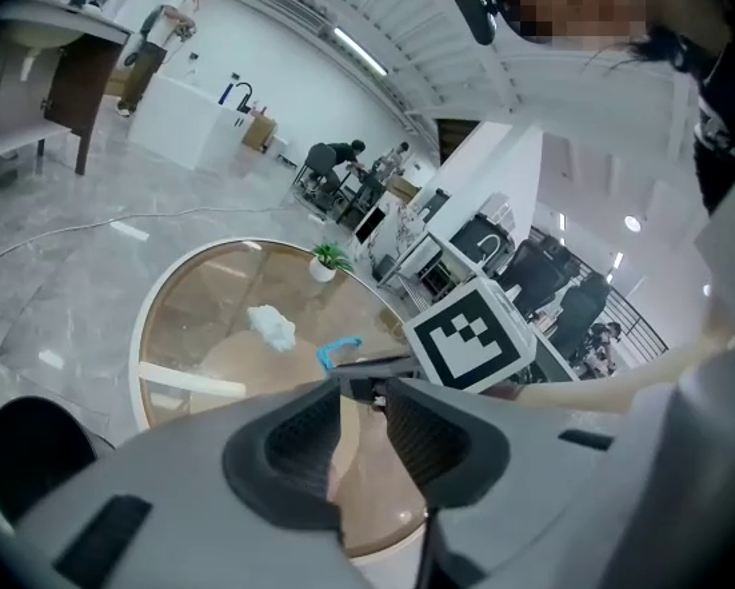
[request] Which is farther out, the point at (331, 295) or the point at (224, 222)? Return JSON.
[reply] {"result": "point at (224, 222)"}
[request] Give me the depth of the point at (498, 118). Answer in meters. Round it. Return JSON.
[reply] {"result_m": 1.8}
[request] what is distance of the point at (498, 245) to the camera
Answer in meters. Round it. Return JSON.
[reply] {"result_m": 1.5}
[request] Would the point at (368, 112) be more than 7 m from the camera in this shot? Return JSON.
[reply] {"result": false}
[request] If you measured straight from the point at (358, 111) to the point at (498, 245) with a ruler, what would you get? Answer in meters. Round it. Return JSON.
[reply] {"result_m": 4.1}
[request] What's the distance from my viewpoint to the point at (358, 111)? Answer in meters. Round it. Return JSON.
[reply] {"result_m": 3.3}
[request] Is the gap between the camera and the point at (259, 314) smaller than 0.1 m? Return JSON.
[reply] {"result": false}
